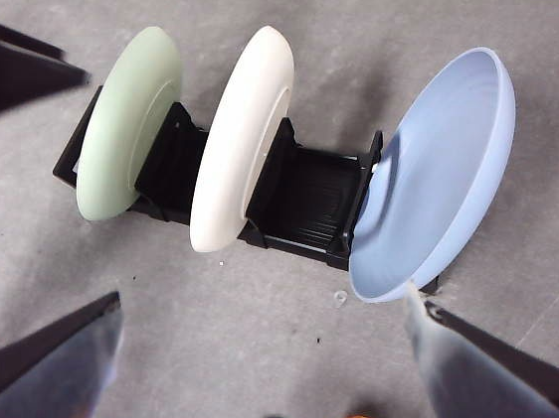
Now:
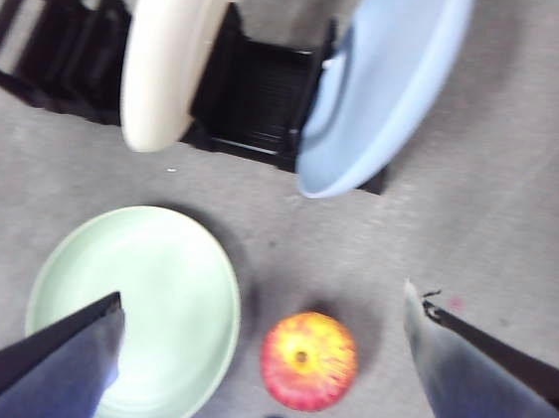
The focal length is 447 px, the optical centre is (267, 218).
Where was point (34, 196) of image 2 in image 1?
[94, 285]
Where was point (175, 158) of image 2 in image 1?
[227, 252]
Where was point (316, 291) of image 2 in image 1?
[365, 392]
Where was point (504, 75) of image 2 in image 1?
[545, 179]
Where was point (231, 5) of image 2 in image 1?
[282, 120]
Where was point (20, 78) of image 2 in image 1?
hidden
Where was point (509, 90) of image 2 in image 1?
[551, 193]
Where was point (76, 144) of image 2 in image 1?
[135, 238]
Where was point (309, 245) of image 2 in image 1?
[356, 343]
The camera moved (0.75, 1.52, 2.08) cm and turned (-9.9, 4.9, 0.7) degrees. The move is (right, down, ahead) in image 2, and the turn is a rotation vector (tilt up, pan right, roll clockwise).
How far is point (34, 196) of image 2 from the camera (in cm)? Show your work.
In image 1: (94, 285)
Lens distortion: small
With the camera's turn undone = (94, 285) rotated by (9.9, -4.9, -0.7) degrees = (51, 211)
Parallax in x = 51 − 34 = 17 px
Pixels from centre = 51 − 267 = -216 px
Depth = (focal length × move right − pixels from centre × move ahead) ÷ parallax = (447 × 0.75 − (-216) × 2.08) ÷ 17 = (335.25 − (-449.28)) ÷ 17 = 784.53 ÷ 17 = 46.1 cm
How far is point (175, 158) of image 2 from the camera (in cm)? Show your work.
In image 1: (227, 252)
Lens distortion: small
With the camera's turn undone = (227, 252) rotated by (9.9, -4.9, -0.7) degrees = (188, 175)
Parallax in y = 175 − 158 = 17 px
Pixels from centre = 175 − 218 = -43 px
Depth = (focal length × move down − pixels from centre × move ahead) ÷ parallax = (447 × 1.52 − (-43) × 2.08) ÷ 17 = (679.44 − (-89.44)) ÷ 17 = 768.88 ÷ 17 = 45.2 cm
